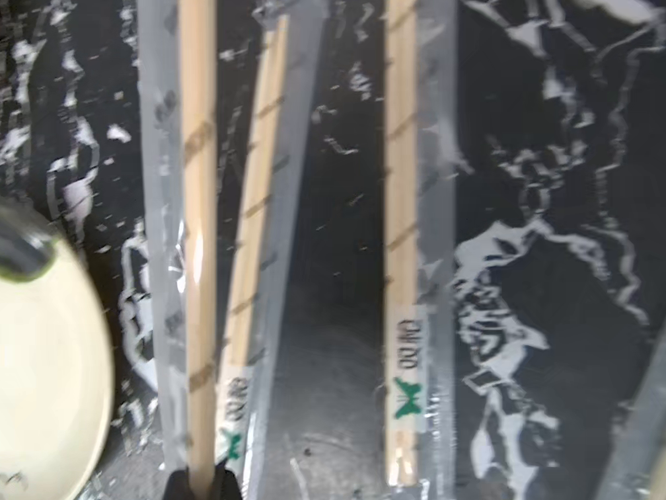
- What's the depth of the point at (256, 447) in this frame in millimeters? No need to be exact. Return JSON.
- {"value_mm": 180}
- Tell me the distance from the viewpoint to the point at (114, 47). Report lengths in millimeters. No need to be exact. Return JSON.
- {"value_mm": 184}
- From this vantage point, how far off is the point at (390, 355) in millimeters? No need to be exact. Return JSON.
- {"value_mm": 178}
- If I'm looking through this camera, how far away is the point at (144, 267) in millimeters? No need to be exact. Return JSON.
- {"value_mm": 184}
